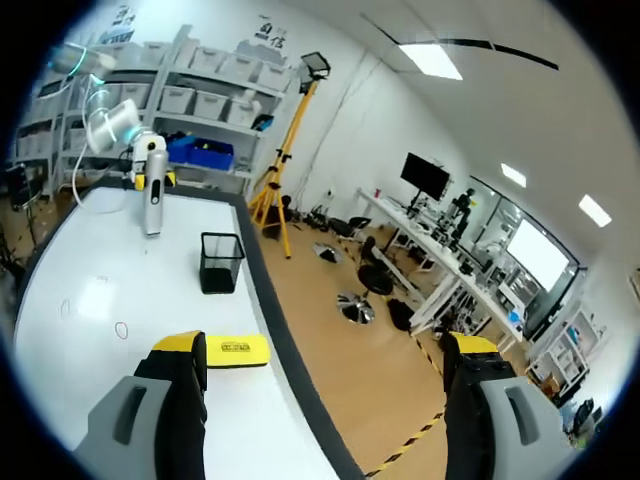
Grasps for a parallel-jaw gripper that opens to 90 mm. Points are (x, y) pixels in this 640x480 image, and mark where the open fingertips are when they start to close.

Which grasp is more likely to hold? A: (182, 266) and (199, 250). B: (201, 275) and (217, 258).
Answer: B

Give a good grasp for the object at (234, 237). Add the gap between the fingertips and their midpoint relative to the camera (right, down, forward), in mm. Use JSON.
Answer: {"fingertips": [[198, 263], [242, 262]], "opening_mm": 90, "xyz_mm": [-196, 34, 361]}

